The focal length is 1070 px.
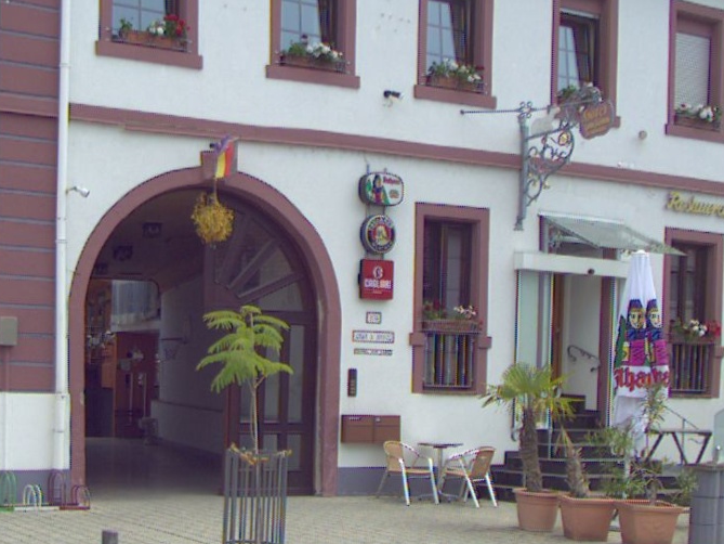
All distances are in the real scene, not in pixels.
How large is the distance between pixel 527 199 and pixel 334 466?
15.6 ft

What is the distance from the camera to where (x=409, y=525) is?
11.0 meters

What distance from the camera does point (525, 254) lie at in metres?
15.8

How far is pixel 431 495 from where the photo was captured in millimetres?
13762

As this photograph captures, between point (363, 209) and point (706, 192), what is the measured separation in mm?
6509

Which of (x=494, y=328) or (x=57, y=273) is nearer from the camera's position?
(x=57, y=273)

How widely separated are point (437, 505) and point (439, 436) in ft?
4.84

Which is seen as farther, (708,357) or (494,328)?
(708,357)

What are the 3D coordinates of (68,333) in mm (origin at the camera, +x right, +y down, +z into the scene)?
(-3383, 642, 11995)

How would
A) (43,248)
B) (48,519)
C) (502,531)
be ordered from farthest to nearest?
(43,248) > (502,531) > (48,519)

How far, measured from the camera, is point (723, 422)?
17666 millimetres

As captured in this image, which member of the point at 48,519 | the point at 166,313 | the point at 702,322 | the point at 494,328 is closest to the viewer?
the point at 48,519

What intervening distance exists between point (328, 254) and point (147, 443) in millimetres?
12230

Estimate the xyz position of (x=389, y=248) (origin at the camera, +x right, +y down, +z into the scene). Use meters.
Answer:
(0.32, -0.28, 14.69)

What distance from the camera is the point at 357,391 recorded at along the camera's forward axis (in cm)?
1425

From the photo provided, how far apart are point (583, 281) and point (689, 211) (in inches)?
82.0

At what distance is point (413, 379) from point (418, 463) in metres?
1.36

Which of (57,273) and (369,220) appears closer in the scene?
(57,273)

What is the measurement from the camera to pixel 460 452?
1515 cm

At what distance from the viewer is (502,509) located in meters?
12.8

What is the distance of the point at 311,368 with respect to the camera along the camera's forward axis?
14062 millimetres

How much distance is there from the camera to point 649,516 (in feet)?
35.5

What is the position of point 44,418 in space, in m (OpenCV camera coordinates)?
(-3.61, 1.57, 11.75)
